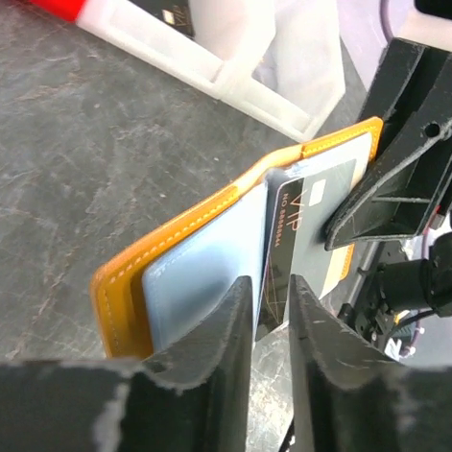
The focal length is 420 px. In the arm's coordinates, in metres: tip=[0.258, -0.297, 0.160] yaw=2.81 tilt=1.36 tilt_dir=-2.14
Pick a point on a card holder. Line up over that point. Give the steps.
Card holder: pixel (117, 283)
Going straight down, the gripper lands at: (83, 327)
Error right in the picture ~ -0.060 m (measured parallel to the ground, though from here the point appears right of the landing spot)
Error up in the picture ~ -0.012 m (measured parallel to the ground, though from here the point appears above the landing spot)
Picture right, in the arm's axes = (cos(yaw), sin(yaw)) = (cos(2.81), sin(2.81)) = (-0.946, 0.326)
Picture up, in the arm's axes = (-sin(yaw), cos(yaw)) = (-0.326, -0.946)
Move = error right * picture right + error up * picture up = -0.060 * (-0.946, 0.326) + (-0.012) * (-0.326, -0.946) = (0.061, -0.008) m
Target = tip + move = (0.258, -0.297) + (0.061, -0.008) = (0.319, -0.305) m
Distance to move = sqrt(0.061**2 + (-0.008)**2) = 0.062 m
Lined up to begin with (within 0.02 m)? 0.062 >= 0.02, so no
